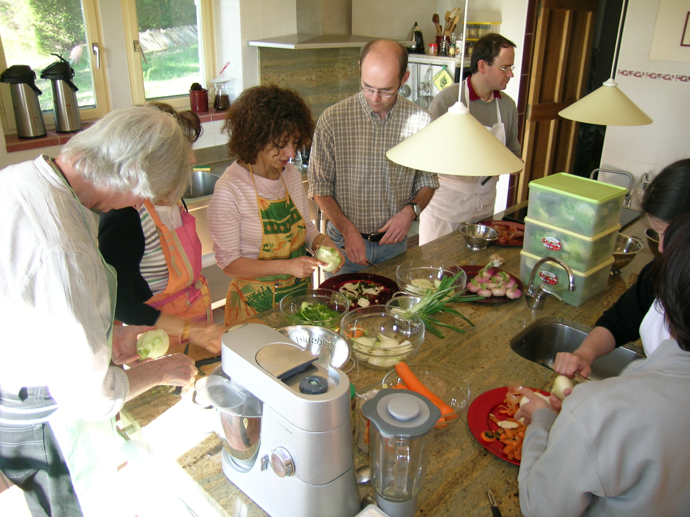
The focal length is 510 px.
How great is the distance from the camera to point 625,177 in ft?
13.4

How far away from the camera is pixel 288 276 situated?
2.21 metres

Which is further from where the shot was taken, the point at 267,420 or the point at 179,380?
the point at 179,380

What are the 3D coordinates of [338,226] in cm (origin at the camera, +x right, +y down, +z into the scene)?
(-3, -15, 251)

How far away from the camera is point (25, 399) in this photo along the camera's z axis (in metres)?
1.46

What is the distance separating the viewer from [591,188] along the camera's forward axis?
199 centimetres

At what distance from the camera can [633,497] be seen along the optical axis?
3.21 feet

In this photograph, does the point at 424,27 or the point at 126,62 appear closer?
the point at 126,62

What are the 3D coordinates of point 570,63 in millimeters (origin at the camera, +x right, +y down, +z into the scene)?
(2140, -1850, 4859)

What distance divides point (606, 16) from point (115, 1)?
16.9 ft

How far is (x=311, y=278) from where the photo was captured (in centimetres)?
247

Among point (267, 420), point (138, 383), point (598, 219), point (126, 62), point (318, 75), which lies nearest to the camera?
point (267, 420)

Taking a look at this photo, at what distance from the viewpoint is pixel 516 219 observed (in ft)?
9.34

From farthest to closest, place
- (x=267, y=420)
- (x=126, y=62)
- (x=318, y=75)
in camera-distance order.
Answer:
(x=318, y=75)
(x=126, y=62)
(x=267, y=420)

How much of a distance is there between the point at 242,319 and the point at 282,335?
3.20ft

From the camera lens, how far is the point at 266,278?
2.18m

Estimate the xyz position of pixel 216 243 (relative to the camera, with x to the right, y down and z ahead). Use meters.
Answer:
(-0.51, -0.06, 2.05)

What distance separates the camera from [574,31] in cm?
473

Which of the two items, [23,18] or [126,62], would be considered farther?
[126,62]

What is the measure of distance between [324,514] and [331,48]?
4020 mm

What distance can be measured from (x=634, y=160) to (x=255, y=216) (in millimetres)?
3339

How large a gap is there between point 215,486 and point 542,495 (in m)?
0.73

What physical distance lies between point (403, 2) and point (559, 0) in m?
1.36
